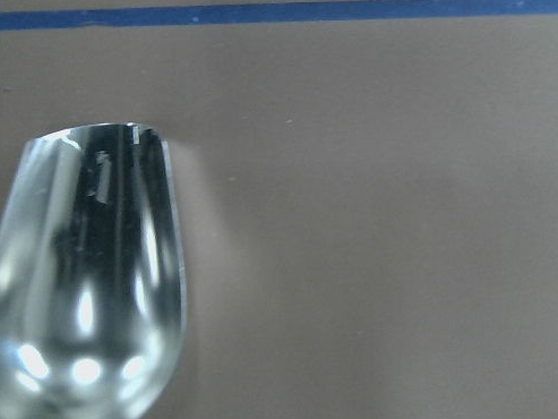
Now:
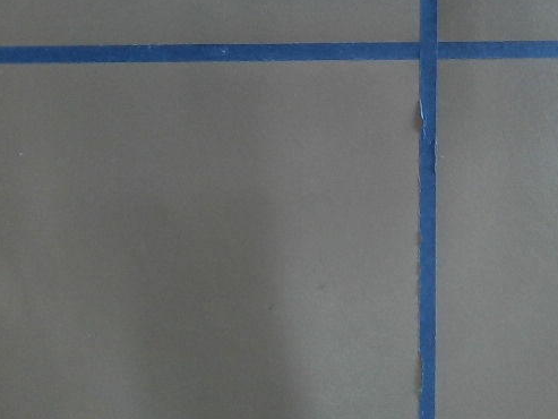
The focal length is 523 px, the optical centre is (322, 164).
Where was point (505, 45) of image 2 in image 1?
out of view
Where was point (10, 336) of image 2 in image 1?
[270, 332]
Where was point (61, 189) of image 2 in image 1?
[333, 161]
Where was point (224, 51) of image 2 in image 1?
[520, 4]
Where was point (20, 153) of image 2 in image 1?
[288, 120]
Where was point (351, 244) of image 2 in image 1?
out of view
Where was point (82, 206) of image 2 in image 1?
[356, 180]
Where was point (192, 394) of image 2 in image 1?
[483, 403]
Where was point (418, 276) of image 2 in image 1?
out of view
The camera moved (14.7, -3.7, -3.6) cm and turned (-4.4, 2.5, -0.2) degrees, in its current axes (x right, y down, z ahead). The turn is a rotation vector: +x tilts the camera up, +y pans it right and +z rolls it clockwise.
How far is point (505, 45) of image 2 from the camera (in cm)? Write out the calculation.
Match in image 1: out of view, so can't triangulate
Depth by eye ≈ 30.3 cm
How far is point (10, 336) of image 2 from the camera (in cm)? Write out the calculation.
Match in image 1: (270, 332)
Lens distortion: small
Corrected for the turn = (270, 332) rotated by (4.4, -2.5, 0.2) degrees = (248, 289)
Parallax in x = 248 − 10 = 238 px
Pixels from centre = 248 − 322 = -74 px
Depth = (focal length × move right − pixels from centre × move ahead) ÷ parallax = (523 × 14.7 − (-74) × (-3.6)) ÷ 238 = (7688.1 − 266.4) ÷ 238 = 7421.7 ÷ 238 = 31.2 cm
